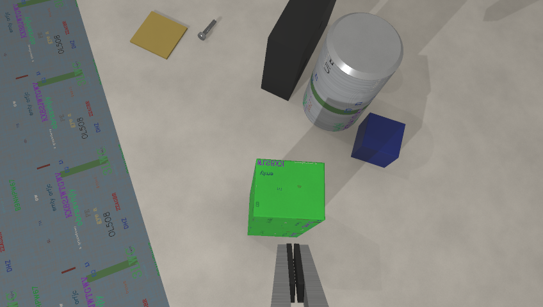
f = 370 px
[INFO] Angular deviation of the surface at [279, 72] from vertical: 0 deg
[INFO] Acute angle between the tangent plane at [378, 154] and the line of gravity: 1 deg
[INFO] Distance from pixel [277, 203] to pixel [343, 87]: 12.6 cm
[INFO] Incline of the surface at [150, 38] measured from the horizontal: 0 deg
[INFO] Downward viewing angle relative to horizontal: 71 deg
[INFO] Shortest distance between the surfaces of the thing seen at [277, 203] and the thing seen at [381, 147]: 7.5 cm
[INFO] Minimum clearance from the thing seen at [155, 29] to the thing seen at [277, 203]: 18.1 cm
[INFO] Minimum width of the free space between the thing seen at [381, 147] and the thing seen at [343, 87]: 0.6 cm
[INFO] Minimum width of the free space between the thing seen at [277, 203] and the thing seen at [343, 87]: 8.0 cm
